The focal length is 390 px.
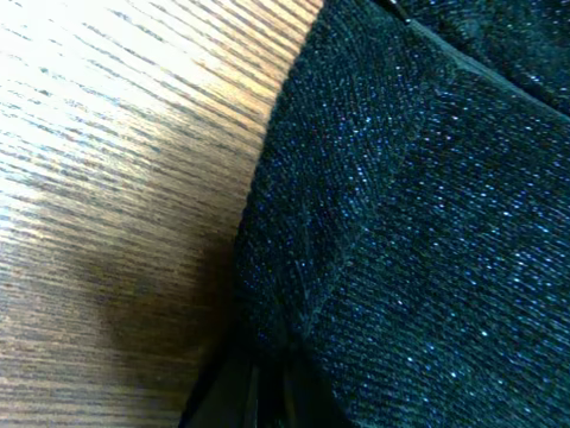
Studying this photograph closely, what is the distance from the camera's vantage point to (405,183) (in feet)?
0.39

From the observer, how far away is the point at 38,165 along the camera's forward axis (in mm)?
78

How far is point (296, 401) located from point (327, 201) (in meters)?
0.06

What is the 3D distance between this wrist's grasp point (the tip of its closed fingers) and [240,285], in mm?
18

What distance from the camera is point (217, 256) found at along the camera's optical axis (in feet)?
0.33

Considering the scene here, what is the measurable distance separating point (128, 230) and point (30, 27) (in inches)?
1.77

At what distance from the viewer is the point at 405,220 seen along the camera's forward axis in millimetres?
120

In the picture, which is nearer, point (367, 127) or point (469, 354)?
point (367, 127)

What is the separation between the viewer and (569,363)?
146 millimetres

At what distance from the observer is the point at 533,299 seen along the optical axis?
0.457 ft

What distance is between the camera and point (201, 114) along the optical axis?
0.09m

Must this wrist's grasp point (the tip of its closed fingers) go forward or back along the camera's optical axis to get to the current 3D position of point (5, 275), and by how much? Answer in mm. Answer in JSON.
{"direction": "back", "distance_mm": 18}

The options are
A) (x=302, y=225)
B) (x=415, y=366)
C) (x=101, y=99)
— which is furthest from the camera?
(x=415, y=366)

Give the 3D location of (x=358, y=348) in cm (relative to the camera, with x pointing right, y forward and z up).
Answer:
(2.2, 11.7, -4.1)

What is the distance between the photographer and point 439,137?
0.393 feet

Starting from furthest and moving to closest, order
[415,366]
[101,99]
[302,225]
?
[415,366], [302,225], [101,99]

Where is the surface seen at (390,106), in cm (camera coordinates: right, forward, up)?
(3.0, 11.1, 3.1)

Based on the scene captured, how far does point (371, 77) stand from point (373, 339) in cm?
7.7

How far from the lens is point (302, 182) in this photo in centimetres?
10.5

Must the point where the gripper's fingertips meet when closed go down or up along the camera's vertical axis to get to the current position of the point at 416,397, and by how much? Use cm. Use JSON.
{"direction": "down", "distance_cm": 2.7}

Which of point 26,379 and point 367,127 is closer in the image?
point 26,379

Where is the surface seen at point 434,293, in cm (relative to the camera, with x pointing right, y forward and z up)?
(4.9, 12.7, -2.6)

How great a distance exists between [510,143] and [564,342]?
79 mm

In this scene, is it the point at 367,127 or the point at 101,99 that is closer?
the point at 101,99

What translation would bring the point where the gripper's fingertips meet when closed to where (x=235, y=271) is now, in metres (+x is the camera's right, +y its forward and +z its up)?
(-0.010, 0.006, 0.019)

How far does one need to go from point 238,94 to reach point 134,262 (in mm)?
48
